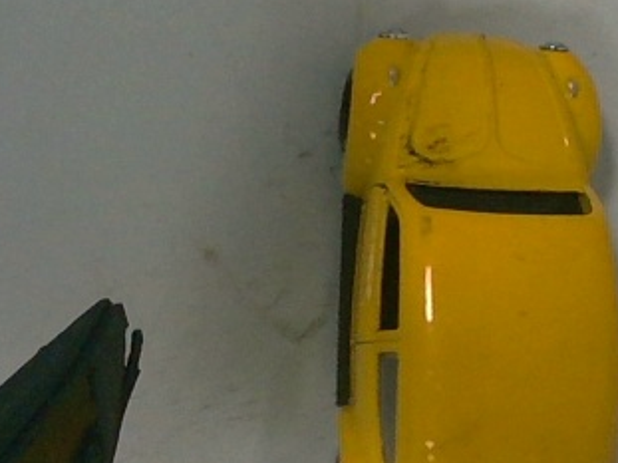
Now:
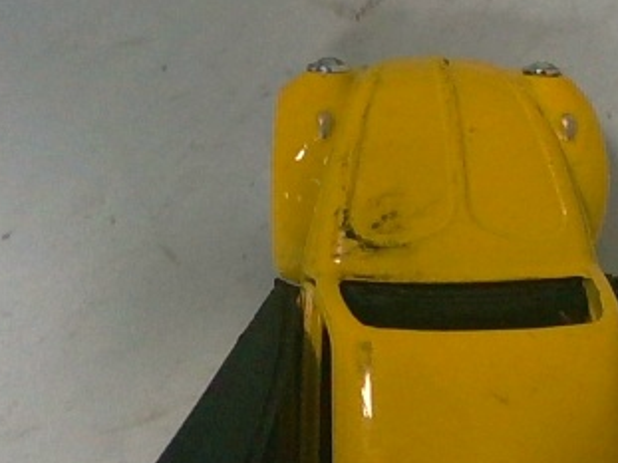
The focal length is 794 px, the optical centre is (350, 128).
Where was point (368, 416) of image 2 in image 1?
moved
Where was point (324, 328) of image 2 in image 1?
on the gripper
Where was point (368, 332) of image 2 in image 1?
moved
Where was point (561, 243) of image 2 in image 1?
moved
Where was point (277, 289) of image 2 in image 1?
on the gripper
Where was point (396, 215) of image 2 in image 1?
moved
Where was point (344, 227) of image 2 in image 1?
moved
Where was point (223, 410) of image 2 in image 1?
on the gripper
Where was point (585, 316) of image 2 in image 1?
on the gripper
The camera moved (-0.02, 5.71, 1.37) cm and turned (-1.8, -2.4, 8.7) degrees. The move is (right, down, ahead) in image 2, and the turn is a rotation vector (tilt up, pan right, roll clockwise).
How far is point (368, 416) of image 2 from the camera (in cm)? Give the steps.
Same point in image 1: it moved, so can't triangulate
Depth: about 7.9 cm
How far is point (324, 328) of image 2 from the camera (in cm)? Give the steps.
Same point in image 1: it moves with the camera, so can't triangulate
Depth: about 8.8 cm
